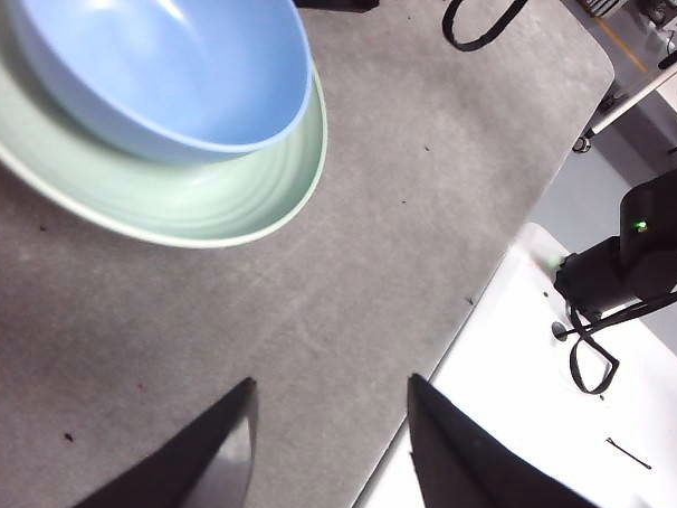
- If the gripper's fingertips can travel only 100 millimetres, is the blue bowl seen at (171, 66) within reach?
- No
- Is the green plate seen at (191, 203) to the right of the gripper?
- No
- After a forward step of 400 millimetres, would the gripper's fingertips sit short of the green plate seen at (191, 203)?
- No
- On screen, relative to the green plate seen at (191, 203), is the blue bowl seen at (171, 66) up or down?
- Up
